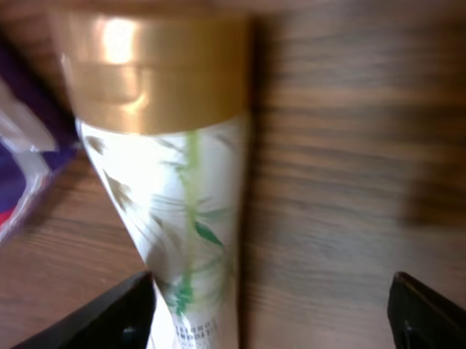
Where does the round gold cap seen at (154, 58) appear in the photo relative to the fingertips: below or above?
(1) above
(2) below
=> 1
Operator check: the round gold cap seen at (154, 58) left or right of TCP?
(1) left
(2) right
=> 1
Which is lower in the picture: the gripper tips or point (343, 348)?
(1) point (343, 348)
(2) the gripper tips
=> 1
